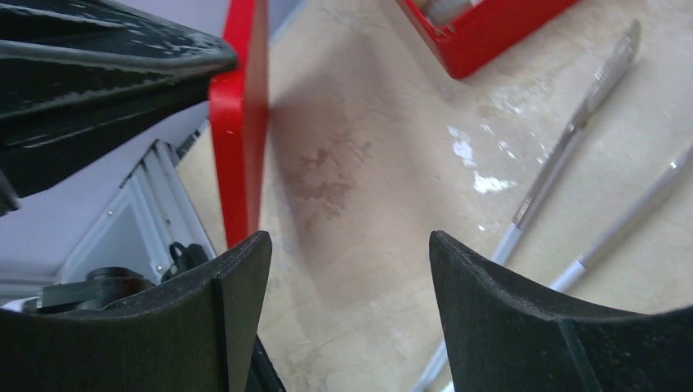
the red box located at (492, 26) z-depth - 261 millimeters
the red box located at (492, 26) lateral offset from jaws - right by 105 millimeters
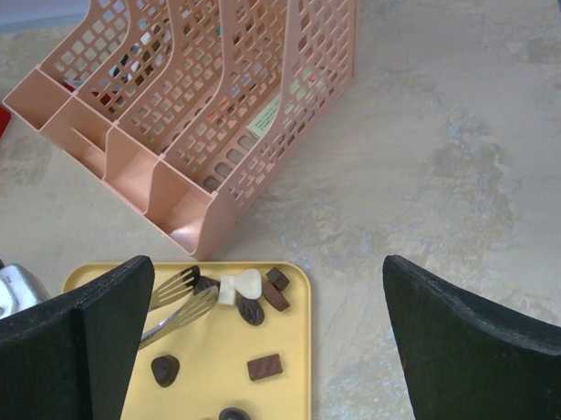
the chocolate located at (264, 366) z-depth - 416 millimeters
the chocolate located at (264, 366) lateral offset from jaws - left by 5 millimeters
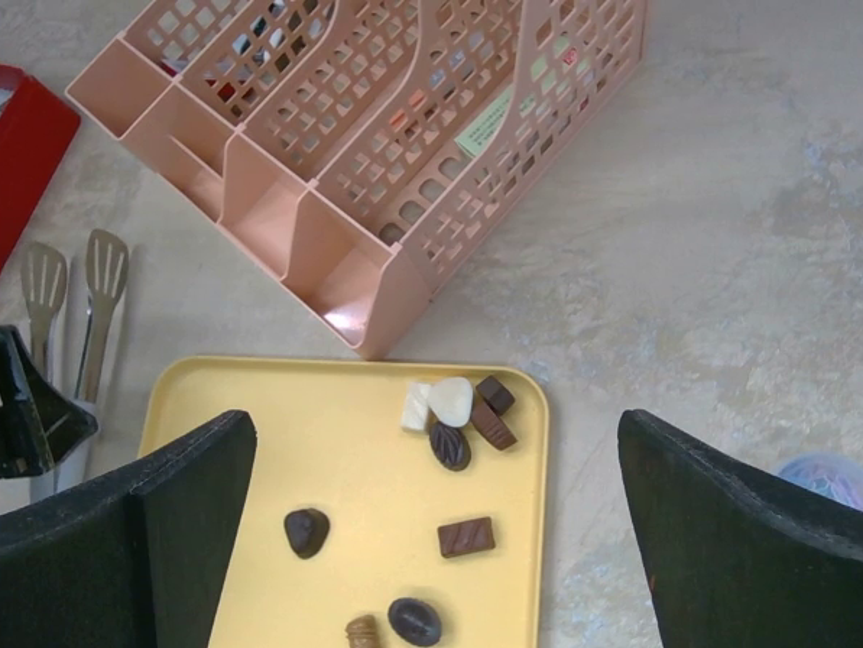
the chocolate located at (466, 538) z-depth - 402 millimeters
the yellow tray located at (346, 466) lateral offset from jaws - left by 66 millimeters
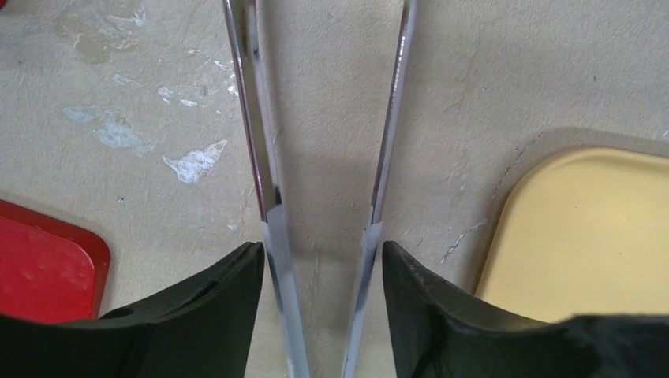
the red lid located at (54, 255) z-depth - 166 millimeters
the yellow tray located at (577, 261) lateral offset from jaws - right by 122 millimeters
